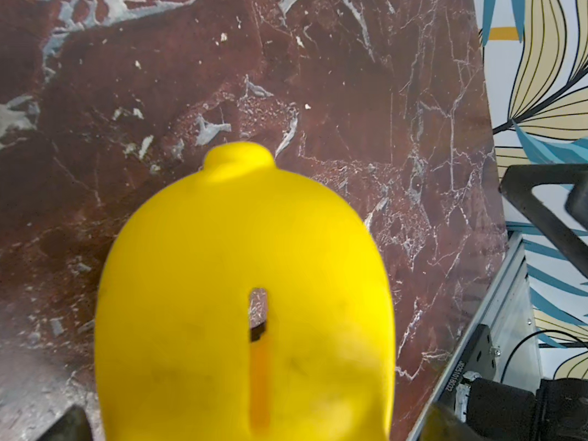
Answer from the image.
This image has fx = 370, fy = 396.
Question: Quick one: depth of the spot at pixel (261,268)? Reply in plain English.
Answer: From the viewpoint of this photo, the spot at pixel (261,268) is 0.091 m away.

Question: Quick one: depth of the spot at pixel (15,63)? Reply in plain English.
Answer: From the viewpoint of this photo, the spot at pixel (15,63) is 0.129 m away.

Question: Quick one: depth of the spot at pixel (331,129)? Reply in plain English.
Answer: From the viewpoint of this photo, the spot at pixel (331,129) is 0.276 m away.

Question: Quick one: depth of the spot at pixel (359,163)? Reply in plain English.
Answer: From the viewpoint of this photo, the spot at pixel (359,163) is 0.302 m away.

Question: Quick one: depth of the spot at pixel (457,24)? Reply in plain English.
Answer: From the viewpoint of this photo, the spot at pixel (457,24) is 0.453 m away.

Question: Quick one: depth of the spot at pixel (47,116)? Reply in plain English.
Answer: From the viewpoint of this photo, the spot at pixel (47,116) is 0.138 m away.

